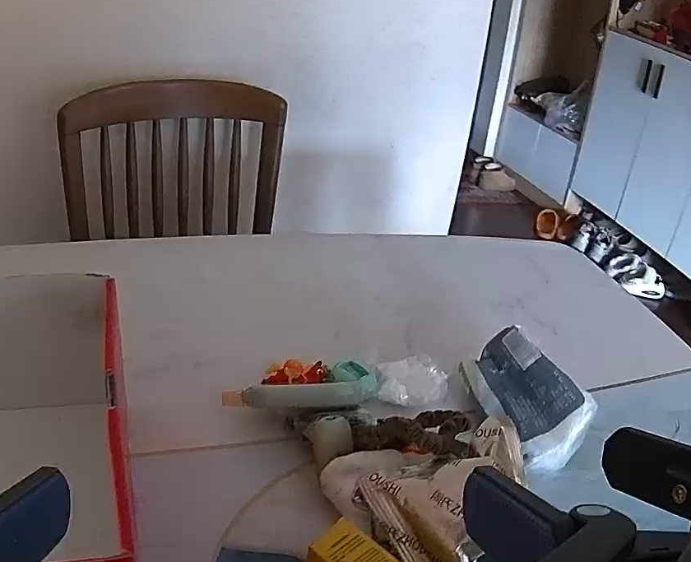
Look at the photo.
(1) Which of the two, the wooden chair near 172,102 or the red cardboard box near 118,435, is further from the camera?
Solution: The wooden chair is deeper.
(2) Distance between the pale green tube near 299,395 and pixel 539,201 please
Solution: My estimate is 2.842 m.
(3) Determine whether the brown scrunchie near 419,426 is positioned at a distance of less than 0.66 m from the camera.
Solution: yes
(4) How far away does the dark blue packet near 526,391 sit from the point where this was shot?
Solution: Estimated at 0.449 m.
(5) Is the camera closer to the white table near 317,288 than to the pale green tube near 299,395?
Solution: no
